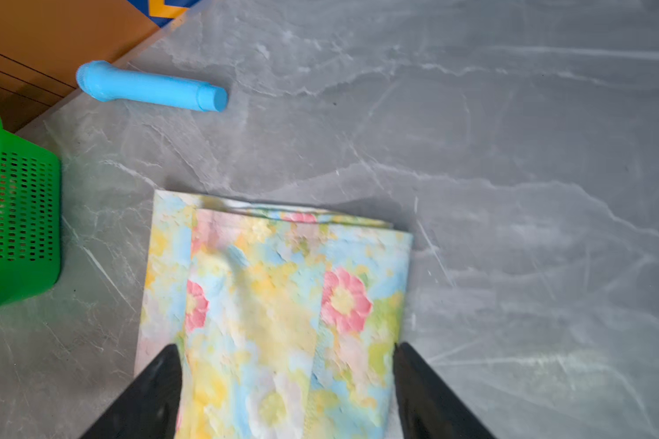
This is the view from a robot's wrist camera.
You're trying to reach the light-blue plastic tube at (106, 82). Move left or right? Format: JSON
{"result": "left"}
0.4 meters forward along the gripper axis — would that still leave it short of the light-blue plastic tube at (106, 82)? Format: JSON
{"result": false}
